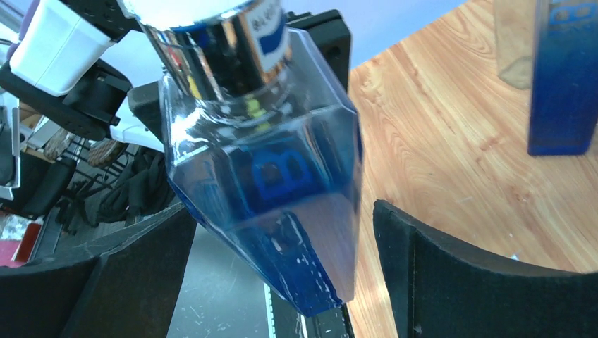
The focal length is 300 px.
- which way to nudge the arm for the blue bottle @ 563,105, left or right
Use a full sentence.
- Relative to my fingers, the blue bottle @ 563,105 is on my right.
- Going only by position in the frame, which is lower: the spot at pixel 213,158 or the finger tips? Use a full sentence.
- The finger tips are lower in the frame.
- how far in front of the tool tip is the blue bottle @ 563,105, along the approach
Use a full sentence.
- The blue bottle @ 563,105 lies ahead of the gripper tips, along the gripper axis, by 177 millimetres.
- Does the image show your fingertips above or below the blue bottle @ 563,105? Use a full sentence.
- In the image, the fingertips are below the blue bottle @ 563,105.
